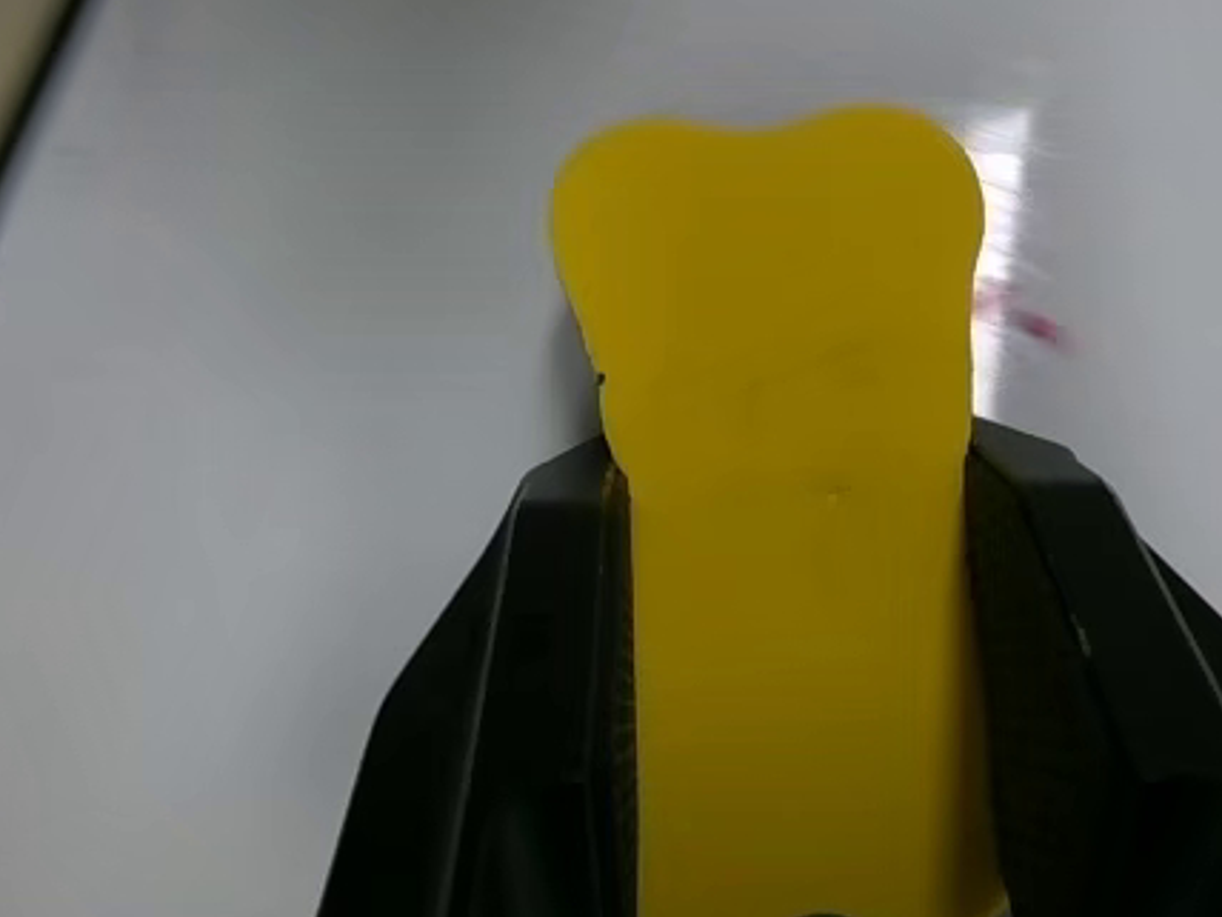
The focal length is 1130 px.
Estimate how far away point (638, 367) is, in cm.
9.0
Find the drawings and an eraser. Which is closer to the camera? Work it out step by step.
Drawings: at (1026, 321), depth: about 11.3 cm
Eraser: at (795, 598), depth: about 8.5 cm
Comparison: 8.5 < 11.3
Closer to the camera: eraser
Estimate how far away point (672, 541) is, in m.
0.087
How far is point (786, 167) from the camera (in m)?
0.092
